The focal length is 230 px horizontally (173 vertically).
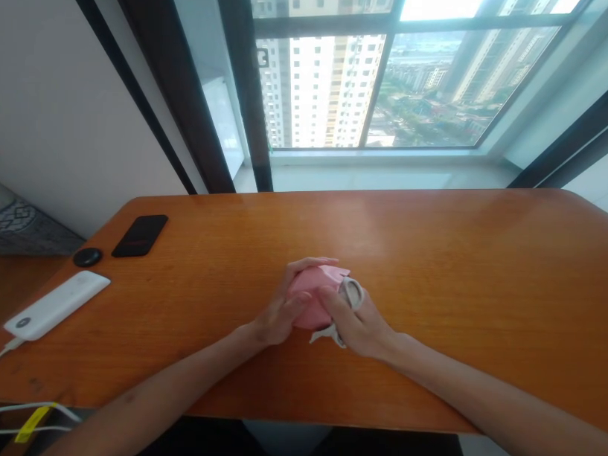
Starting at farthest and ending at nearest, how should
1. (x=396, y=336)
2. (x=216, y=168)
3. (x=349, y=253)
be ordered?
1. (x=216, y=168)
2. (x=349, y=253)
3. (x=396, y=336)

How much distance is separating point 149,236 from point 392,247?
553 millimetres

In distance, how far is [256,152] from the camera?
681 mm

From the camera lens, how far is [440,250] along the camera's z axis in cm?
47.9

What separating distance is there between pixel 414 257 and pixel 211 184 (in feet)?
2.13

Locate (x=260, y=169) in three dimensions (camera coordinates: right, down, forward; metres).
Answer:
(-0.141, -0.244, 0.736)

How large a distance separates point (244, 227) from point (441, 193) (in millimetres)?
557

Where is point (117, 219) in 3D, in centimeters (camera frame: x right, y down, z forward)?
(-50.1, -2.9, 58.4)

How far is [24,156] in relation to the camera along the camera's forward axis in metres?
0.93

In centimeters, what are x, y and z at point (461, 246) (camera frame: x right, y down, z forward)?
(31.5, 5.0, 48.6)

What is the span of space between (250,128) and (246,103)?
0.07 m

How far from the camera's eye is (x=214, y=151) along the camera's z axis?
0.67m

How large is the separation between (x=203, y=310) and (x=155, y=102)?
57.3cm

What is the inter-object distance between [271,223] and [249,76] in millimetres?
453

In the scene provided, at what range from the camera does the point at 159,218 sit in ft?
1.88

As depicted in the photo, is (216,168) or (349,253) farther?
(216,168)

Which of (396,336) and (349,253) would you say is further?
(349,253)

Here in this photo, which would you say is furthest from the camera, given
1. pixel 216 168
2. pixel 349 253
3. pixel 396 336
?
pixel 216 168

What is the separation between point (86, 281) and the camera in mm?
402

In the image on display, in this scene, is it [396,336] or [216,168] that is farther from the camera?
[216,168]

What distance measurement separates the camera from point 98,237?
20.77 inches

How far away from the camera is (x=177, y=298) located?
0.40 meters

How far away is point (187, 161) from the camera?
0.63m
